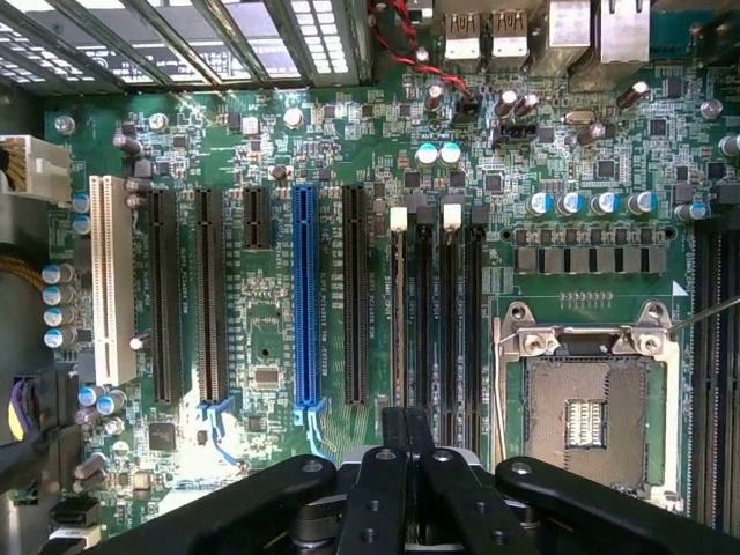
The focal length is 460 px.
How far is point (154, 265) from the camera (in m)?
0.189
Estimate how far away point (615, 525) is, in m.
0.083
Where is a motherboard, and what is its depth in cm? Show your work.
Location: (302, 263)
Opposite edges: (50, 310), (693, 283)
Span in pixels = √((693 - 50)² + (310 - 283)²) = 644 px
Actual span ≈ 27.0 cm
Distance from the camera = focal length × actual span / span in pixels = 460 × 27.0 / 644 = 19.3 cm
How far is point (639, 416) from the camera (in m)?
0.188
